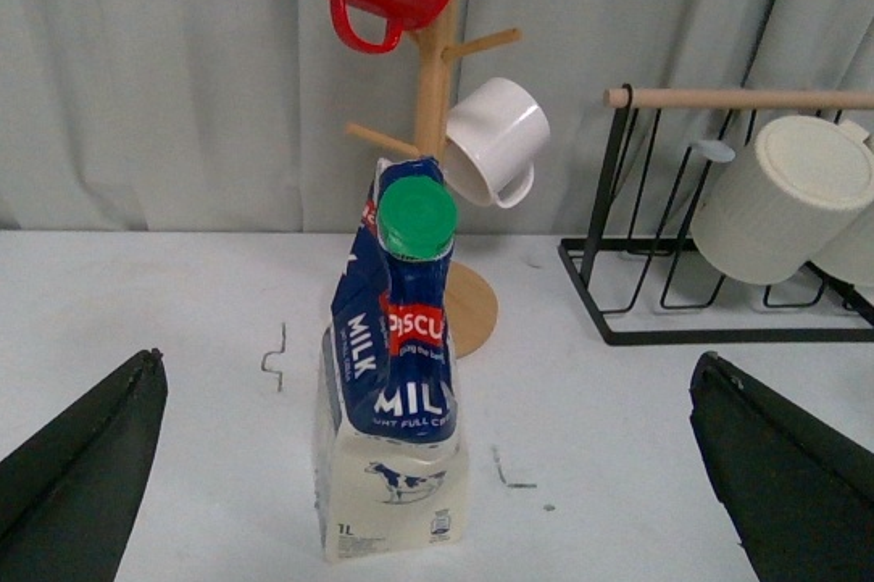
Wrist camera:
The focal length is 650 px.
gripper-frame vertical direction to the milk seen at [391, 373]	down
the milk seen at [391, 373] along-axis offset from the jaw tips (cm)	11.5
